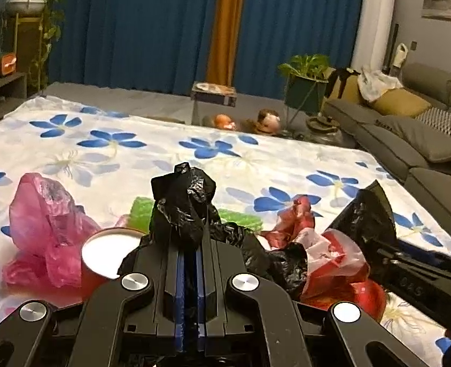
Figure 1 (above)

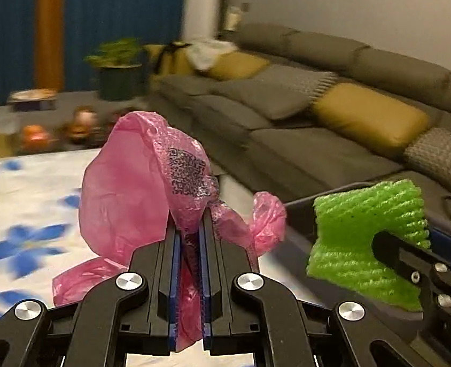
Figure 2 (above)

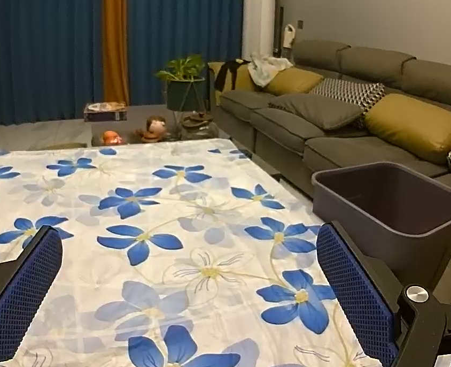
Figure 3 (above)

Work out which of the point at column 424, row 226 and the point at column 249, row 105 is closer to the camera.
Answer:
point at column 424, row 226
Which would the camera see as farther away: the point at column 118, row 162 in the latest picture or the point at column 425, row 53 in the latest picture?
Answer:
point at column 425, row 53 in the latest picture
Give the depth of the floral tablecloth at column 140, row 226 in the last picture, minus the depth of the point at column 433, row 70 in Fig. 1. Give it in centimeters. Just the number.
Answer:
-181.6
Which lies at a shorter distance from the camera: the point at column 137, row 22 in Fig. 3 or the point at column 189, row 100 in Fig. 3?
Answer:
point at column 189, row 100 in Fig. 3
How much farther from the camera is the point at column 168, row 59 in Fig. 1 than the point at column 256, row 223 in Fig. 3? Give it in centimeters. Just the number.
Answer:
260.2
